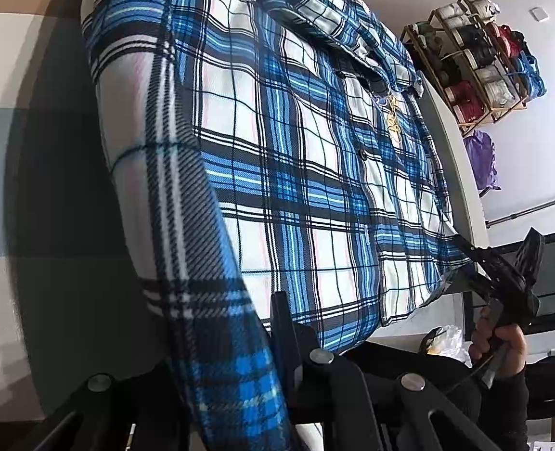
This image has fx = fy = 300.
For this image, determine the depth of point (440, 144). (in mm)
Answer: 488
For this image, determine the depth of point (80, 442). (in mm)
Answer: 39
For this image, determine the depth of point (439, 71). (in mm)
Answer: 1169
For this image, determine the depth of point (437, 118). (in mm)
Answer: 486
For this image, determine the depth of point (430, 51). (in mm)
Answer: 1169
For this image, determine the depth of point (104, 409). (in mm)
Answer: 51
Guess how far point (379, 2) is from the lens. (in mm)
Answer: 1510
